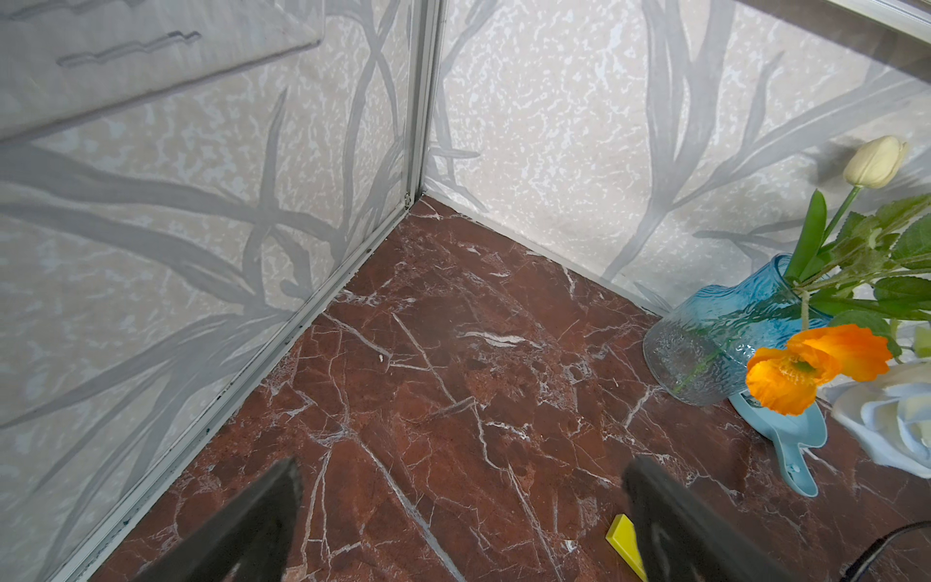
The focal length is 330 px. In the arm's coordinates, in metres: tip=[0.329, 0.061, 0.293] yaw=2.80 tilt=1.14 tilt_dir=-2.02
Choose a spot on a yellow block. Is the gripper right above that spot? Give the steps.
Yellow block: at (622, 536)
Where the gripper would land: (399, 533)
Error right in the image ≈ 0.236 m
Error up in the image ≈ -0.002 m
Image right, in the arm's axes = (cos(yaw), sin(yaw)) = (cos(2.80), sin(2.80)) = (-0.942, 0.335)
Image up, in the arm's axes = (-sin(yaw), cos(yaw)) = (-0.335, -0.942)
Move = error right × image right + error up × image up = 0.236 × (-0.942, 0.335) + (-0.002) × (-0.335, -0.942) = (-0.222, 0.081) m
Target = tip + move = (0.329, 0.061) + (-0.222, 0.081) = (0.107, 0.142) m
Length of the move = √((-0.222)² + 0.081²) = 0.236 m
Lined up (within 0.02 m)? 0.236 ≥ 0.02, so no
